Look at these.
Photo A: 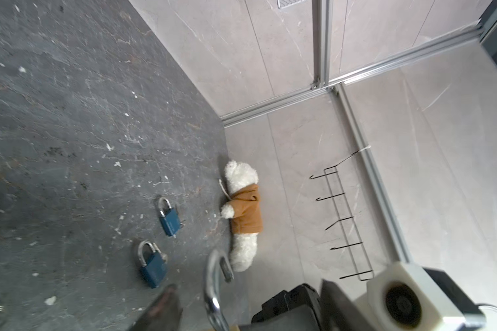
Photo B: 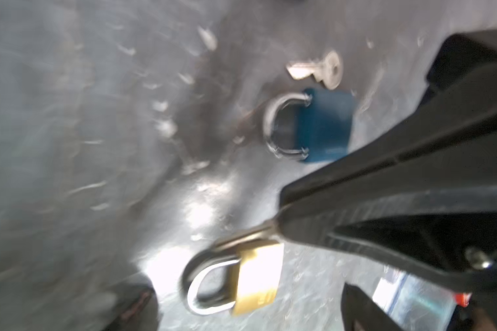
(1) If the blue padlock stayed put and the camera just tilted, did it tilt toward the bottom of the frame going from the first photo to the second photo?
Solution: yes
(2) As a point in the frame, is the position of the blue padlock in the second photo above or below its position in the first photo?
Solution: above
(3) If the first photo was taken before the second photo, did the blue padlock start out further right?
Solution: no
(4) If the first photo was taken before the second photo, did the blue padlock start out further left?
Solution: yes
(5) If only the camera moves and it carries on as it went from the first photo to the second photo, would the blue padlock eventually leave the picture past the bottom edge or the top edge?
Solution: the top edge
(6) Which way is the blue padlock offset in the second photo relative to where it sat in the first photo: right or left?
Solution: right
